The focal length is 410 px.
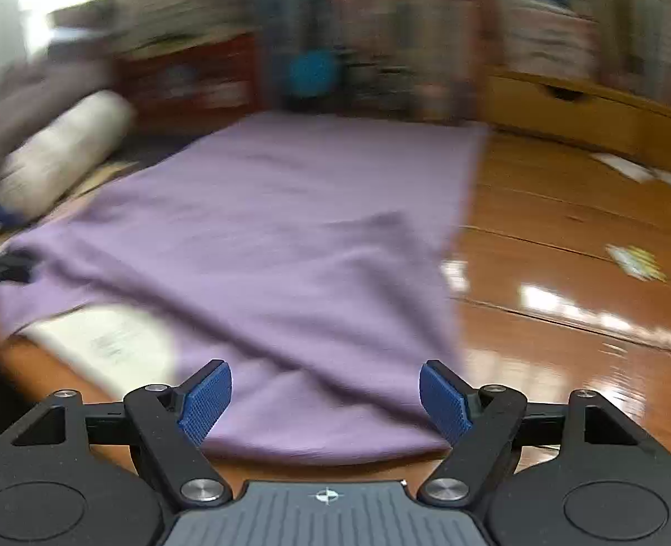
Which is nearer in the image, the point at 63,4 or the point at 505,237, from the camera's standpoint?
the point at 505,237

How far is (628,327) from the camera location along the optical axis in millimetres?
240

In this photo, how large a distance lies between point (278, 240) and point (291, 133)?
27.4 cm

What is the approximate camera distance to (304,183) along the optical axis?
0.409m

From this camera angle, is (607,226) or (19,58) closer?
(607,226)

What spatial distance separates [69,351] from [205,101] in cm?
58.2

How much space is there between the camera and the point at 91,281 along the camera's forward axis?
271 mm

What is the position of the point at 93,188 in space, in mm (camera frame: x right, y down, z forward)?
(-300, -105, 448)

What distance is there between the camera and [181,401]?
0.324 ft

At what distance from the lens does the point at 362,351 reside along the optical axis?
217 millimetres

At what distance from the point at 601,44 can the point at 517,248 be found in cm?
41.0

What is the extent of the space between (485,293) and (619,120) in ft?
1.302

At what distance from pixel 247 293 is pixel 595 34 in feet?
1.767

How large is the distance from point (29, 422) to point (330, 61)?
61.5 centimetres

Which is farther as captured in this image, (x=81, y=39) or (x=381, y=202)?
(x=81, y=39)

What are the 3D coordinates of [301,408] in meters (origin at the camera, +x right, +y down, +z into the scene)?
(-0.016, 0.066, 0.197)

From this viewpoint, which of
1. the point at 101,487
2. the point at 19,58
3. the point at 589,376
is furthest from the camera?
the point at 19,58

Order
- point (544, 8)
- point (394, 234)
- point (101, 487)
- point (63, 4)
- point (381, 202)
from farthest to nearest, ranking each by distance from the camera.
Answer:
point (63, 4)
point (544, 8)
point (381, 202)
point (394, 234)
point (101, 487)

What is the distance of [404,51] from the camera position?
567mm

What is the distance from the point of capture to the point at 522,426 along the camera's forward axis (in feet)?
0.278

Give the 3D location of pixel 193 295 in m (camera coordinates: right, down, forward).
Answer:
(-0.092, 0.015, 0.260)

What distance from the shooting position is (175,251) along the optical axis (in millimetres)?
307

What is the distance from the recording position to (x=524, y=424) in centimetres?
8.5
